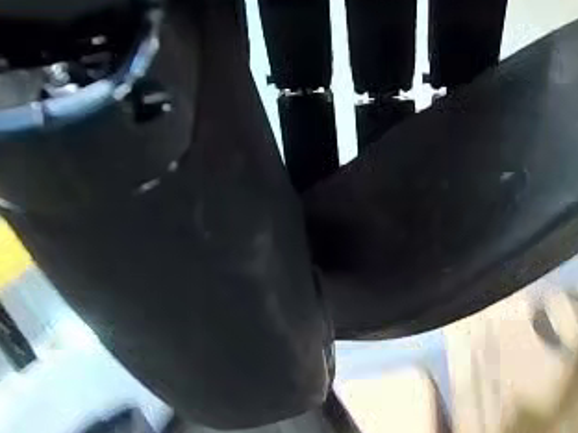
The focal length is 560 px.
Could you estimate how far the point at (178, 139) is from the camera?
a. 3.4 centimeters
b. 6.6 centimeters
b
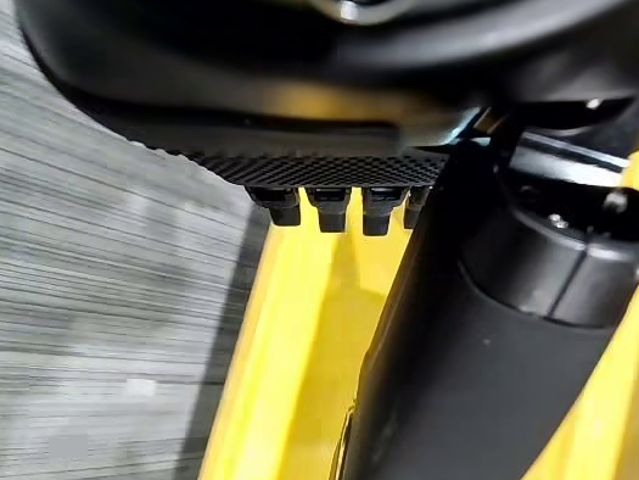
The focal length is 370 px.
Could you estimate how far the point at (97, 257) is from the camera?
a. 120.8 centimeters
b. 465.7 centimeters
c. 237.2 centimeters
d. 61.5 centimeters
d
